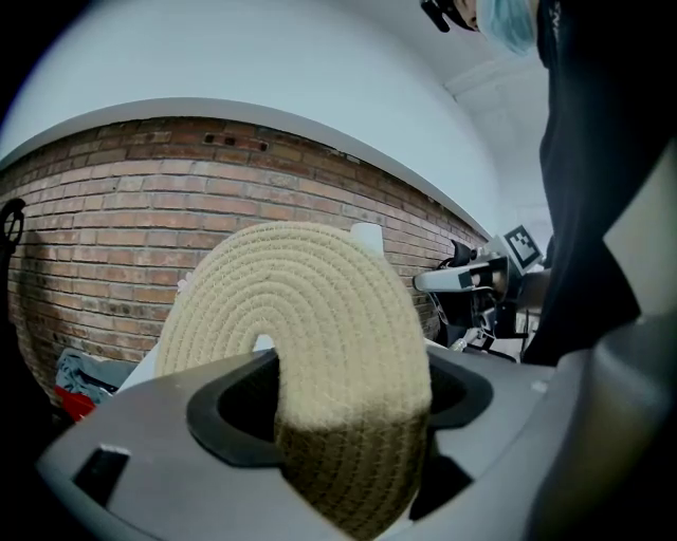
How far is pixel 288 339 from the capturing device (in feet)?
0.30

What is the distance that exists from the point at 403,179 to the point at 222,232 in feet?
2.69

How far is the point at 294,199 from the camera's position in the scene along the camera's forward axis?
538 mm

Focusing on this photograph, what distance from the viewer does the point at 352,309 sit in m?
0.09

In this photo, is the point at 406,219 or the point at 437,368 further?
the point at 406,219

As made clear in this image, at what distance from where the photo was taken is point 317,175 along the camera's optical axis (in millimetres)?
569

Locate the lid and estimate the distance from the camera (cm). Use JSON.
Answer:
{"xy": [308, 339], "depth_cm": 8.8}

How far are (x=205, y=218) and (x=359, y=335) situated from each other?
0.58 metres

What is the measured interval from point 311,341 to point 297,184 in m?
0.59

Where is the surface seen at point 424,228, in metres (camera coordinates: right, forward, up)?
(0.524, 0.919, 0.262)

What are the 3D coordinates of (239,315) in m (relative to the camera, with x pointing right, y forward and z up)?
(-0.070, 0.097, -0.031)

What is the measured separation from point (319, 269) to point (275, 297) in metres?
0.03

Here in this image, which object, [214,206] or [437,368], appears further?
[214,206]

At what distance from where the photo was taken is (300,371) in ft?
0.28

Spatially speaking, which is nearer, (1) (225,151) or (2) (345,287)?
(2) (345,287)

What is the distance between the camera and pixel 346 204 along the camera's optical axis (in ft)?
2.11

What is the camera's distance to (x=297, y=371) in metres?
0.08

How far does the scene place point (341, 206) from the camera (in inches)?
24.86
